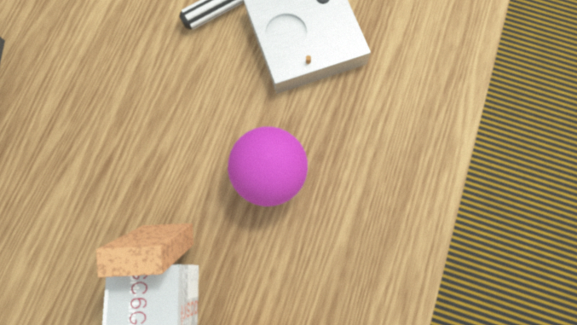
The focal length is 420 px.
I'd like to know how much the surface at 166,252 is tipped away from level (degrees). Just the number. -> 90
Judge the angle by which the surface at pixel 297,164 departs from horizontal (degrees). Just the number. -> 50
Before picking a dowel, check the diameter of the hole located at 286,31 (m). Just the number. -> 0.039
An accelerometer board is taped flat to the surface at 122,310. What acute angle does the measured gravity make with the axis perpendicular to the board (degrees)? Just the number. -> 0
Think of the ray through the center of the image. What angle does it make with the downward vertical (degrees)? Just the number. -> 14
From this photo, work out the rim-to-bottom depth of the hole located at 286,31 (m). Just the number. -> 0.004
